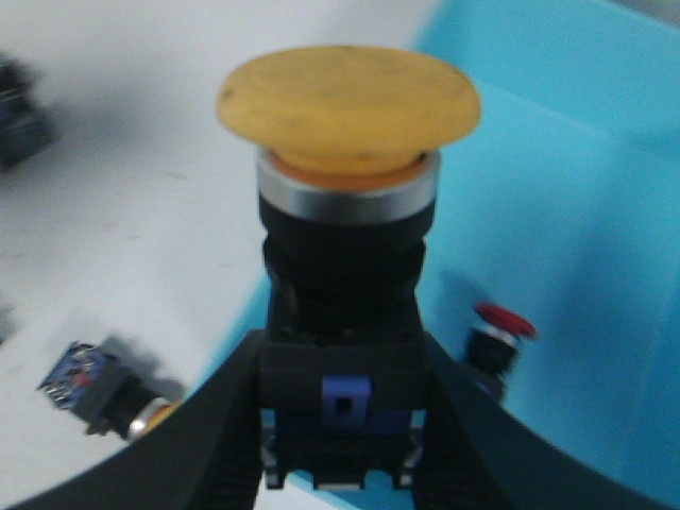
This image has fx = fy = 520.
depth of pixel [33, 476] 31.8 cm
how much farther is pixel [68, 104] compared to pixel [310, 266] 31.3 cm
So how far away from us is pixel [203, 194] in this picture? 38.1 cm
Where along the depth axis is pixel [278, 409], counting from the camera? 9.2 cm
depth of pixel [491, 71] 40.5 cm
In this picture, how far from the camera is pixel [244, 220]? 37.6 cm
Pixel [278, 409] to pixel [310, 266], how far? 2.7 cm
